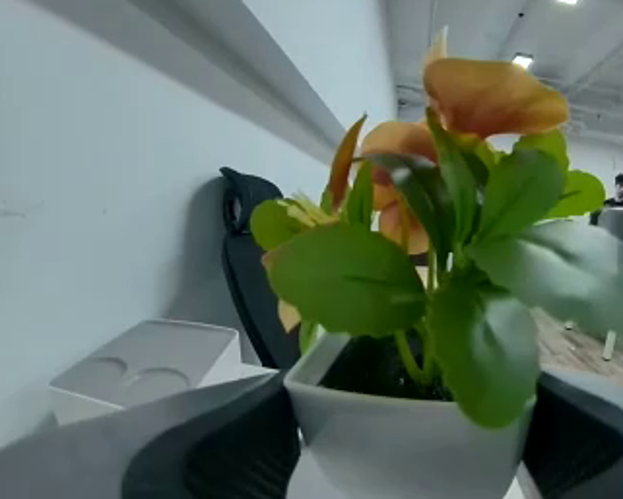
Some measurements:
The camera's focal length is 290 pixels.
How far from the camera would you say the white box near (148,364) is?
A. 0.413m
B. 0.261m
Answer: A
What distance is pixel (181,63) from the camera at?
A. 3.988m
B. 0.606m
C. 2.128m
D. 1.136m
Answer: B
What's the distance between pixel (181,63) and pixel (610,408)?
A. 0.357m
B. 0.819m
C. 0.541m
D. 1.240m
Answer: B
Estimate depth: pixel (212,288).
A. 0.865m
B. 0.410m
Answer: A
Straight-line distance, the white box near (148,364) to pixel (212,288)?
A. 0.311m
B. 0.672m
C. 0.457m
Answer: C
